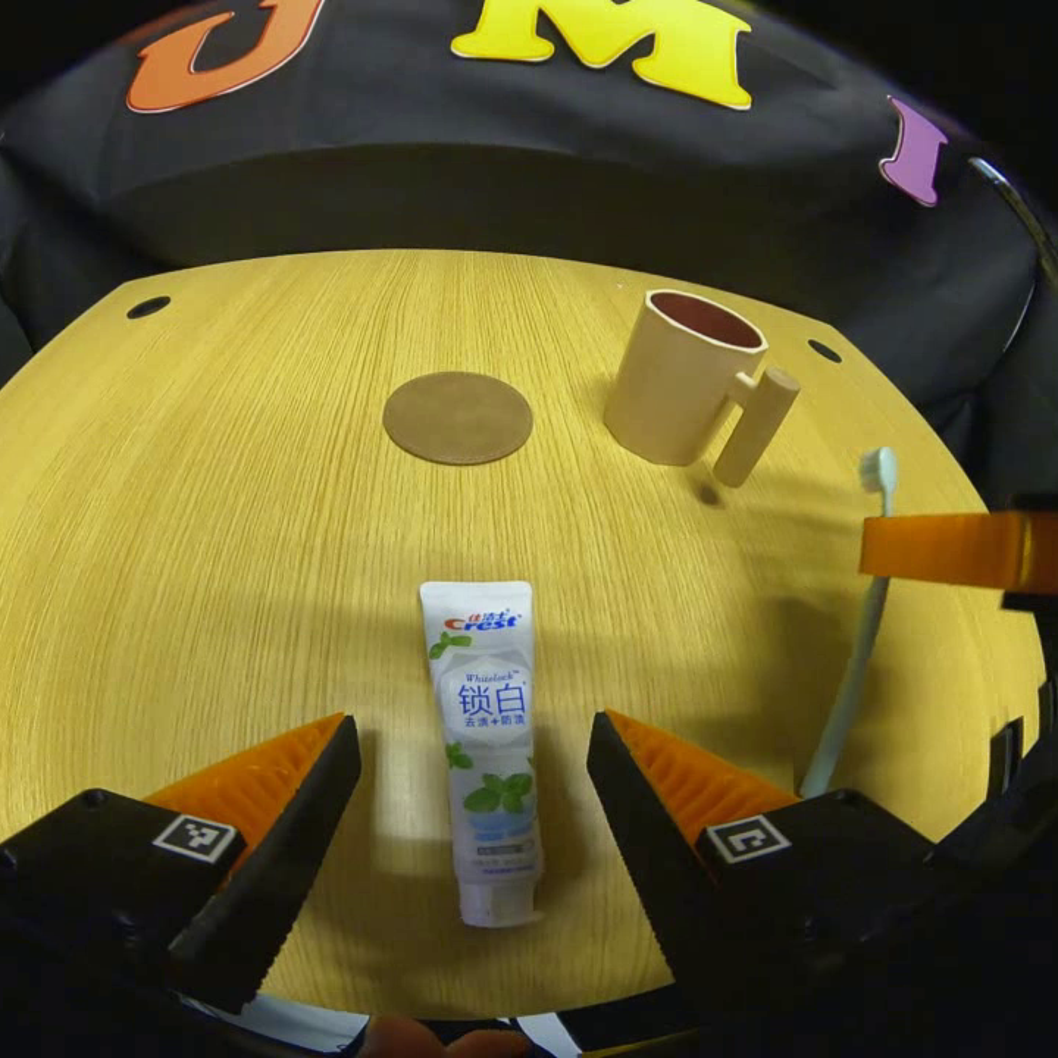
| measured depth of the brown round coaster | 247 mm. |
| object width the brown round coaster | 84 mm. |
| the pale wooden round desktop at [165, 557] camera range | 176 mm. |
| distance the pale wooden round desktop to the brown round coaster at [457, 418] | 171 mm. |
